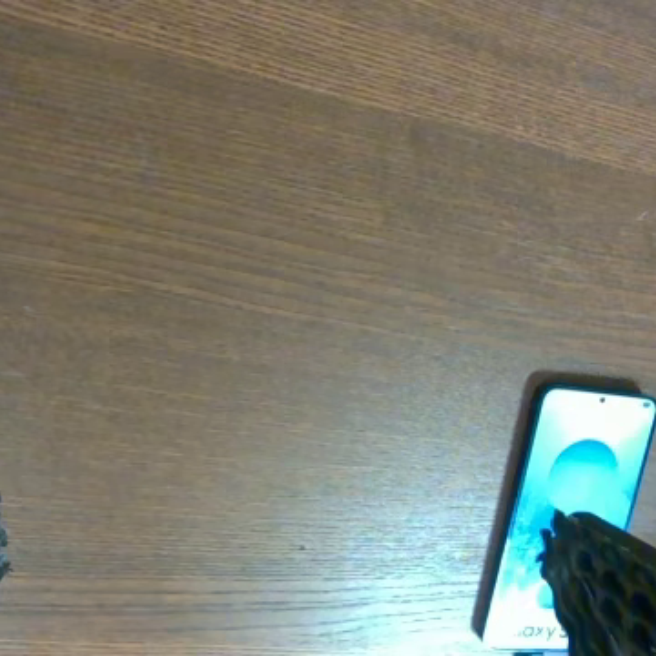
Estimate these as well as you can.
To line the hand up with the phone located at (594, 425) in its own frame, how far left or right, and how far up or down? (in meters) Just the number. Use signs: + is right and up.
[0.169, -0.116]
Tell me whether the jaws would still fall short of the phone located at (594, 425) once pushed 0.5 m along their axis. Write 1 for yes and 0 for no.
0
